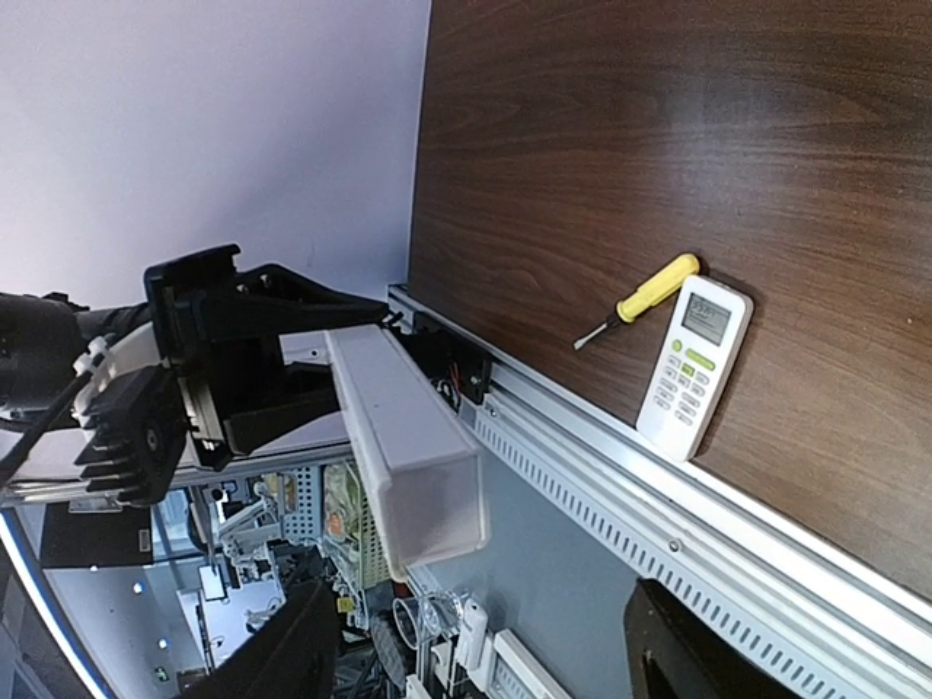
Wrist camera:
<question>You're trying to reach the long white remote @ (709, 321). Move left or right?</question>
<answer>right</answer>
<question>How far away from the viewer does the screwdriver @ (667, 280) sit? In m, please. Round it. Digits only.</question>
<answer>0.35</answer>
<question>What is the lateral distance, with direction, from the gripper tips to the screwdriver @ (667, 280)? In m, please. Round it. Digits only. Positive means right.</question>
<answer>+0.14</answer>
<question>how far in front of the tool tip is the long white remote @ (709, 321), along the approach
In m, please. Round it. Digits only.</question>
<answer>0.24</answer>
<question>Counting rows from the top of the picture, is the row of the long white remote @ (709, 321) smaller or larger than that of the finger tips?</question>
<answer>smaller</answer>
